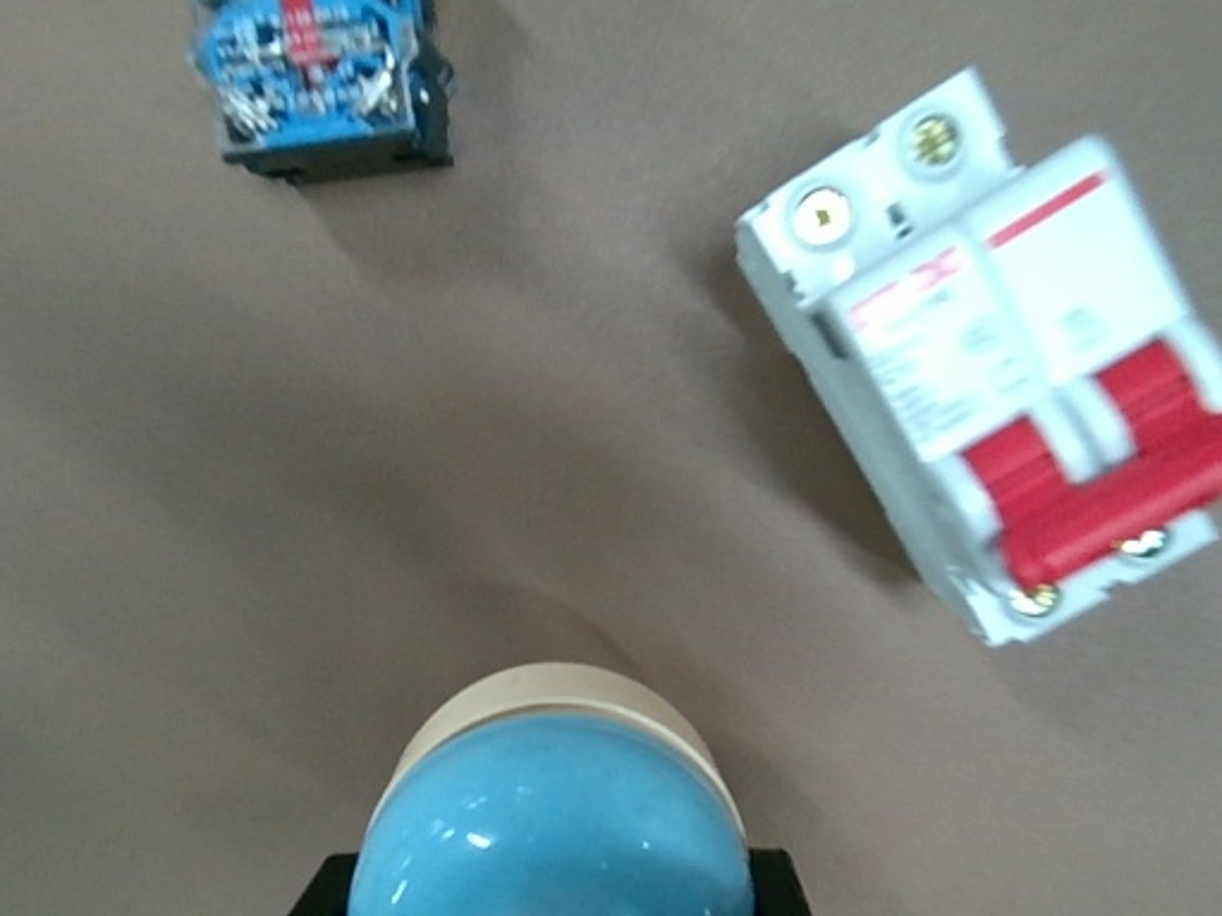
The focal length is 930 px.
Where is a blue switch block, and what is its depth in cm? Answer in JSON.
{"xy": [312, 75], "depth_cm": 14.3}
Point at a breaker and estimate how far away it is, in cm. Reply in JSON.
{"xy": [996, 381], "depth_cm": 11.0}
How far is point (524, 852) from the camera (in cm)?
12.1
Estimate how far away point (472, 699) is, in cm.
15.2
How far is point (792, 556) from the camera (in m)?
0.180
